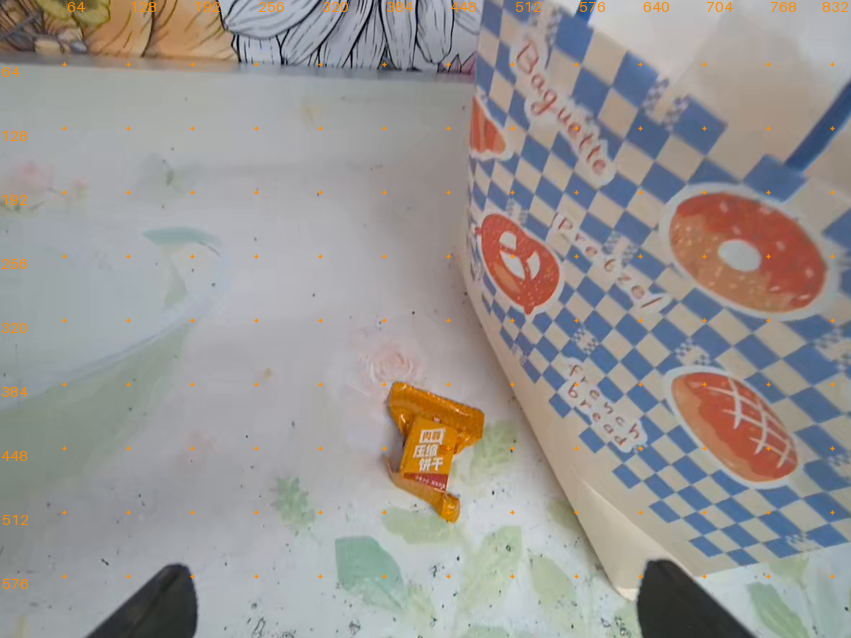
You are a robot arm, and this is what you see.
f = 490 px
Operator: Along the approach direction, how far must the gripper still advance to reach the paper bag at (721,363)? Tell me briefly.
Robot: Approximately 9.7 centimetres.
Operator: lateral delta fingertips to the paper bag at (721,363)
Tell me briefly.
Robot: From here, 11.8 centimetres to the right.
